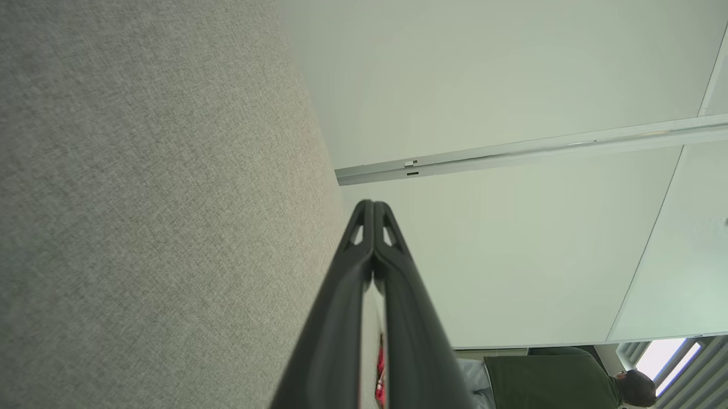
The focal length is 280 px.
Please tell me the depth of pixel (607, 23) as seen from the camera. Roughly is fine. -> about 22 in
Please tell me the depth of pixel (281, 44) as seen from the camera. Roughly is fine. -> about 11 in
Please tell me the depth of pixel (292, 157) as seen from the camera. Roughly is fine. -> about 11 in
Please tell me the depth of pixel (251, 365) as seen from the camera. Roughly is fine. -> about 8 in
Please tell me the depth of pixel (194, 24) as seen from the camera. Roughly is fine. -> about 7 in
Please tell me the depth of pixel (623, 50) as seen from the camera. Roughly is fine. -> about 23 in
